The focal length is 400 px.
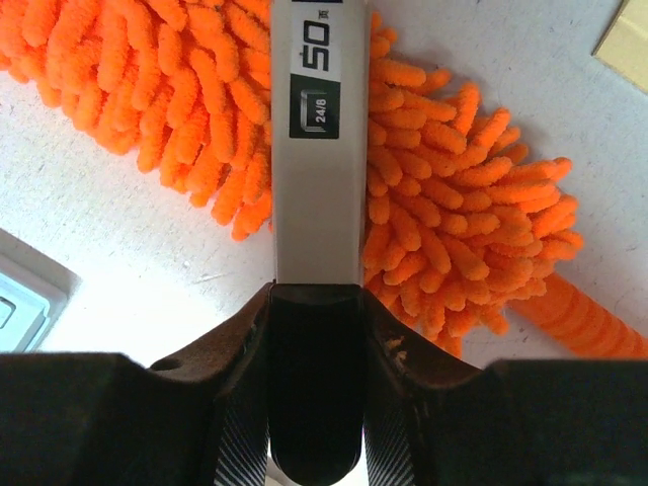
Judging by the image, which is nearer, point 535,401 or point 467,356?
point 535,401

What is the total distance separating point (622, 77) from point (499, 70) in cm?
5.9

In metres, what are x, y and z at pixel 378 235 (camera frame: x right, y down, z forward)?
(0.019, -0.004, 0.139)

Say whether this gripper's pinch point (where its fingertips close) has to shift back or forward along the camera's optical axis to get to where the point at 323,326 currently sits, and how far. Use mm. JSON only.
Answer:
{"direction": "back", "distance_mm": 38}

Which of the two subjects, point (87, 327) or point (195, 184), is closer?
point (195, 184)

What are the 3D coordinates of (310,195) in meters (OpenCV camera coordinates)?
(-0.003, -0.014, 0.109)

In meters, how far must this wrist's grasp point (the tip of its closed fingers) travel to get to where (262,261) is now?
0.04

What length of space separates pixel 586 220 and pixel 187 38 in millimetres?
185

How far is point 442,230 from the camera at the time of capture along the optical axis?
14.1 cm

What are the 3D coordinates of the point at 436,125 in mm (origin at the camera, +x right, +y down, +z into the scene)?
(39, -42, 137)

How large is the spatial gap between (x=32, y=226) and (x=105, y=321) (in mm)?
48

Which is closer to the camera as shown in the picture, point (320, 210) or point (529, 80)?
point (320, 210)

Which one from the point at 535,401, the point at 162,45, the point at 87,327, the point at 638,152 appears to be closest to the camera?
the point at 535,401

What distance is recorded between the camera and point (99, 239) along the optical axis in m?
0.16

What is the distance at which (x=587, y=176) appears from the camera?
0.18 m

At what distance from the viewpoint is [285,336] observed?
0.11m

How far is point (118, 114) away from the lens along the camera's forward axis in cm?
13.3

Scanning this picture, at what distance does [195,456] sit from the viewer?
0.204 ft

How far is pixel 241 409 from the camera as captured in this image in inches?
3.40

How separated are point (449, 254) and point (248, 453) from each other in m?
0.09

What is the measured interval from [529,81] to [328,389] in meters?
0.16

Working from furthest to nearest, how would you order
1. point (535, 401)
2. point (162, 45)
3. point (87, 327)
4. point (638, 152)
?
point (638, 152) > point (87, 327) > point (162, 45) > point (535, 401)

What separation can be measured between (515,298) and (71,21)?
17.5cm

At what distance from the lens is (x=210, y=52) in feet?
0.43

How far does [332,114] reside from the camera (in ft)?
0.35

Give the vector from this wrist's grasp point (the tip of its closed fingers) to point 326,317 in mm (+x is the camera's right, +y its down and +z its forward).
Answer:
(3, 2, -39)

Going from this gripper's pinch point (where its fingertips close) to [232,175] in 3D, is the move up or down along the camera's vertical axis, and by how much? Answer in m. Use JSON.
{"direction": "up", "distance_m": 0.043}
